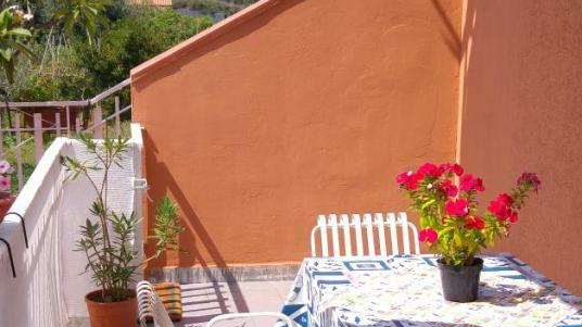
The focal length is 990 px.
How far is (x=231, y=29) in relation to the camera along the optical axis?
6.89m

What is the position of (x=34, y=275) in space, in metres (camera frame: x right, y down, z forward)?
(-1.04, 0.45, 3.96)

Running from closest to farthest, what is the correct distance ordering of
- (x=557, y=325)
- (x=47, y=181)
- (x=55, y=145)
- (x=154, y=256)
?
1. (x=557, y=325)
2. (x=47, y=181)
3. (x=55, y=145)
4. (x=154, y=256)

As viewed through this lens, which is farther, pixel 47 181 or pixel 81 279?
pixel 81 279

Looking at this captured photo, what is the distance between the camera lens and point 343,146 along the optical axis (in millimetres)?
7073

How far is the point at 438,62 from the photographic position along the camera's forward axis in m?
7.09

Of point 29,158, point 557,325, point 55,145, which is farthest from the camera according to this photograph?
point 29,158

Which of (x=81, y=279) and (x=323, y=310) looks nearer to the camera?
(x=323, y=310)

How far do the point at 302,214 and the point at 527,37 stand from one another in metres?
2.16

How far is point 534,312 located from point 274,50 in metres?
3.87

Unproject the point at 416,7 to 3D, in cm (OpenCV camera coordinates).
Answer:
(87, -108, 702)

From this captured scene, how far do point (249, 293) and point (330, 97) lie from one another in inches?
59.0

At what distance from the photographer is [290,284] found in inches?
273

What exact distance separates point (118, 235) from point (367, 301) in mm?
2521

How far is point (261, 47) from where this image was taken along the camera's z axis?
22.8 feet

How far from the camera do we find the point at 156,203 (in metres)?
6.92

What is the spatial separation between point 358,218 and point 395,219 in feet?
0.63

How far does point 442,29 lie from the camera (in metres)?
7.06

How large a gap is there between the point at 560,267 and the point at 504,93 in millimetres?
1357

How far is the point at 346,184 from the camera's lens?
7.11 metres

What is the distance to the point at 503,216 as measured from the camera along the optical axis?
11.8ft

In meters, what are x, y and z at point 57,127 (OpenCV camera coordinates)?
(-1.79, -0.27, 7.58)

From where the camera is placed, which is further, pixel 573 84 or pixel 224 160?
pixel 224 160
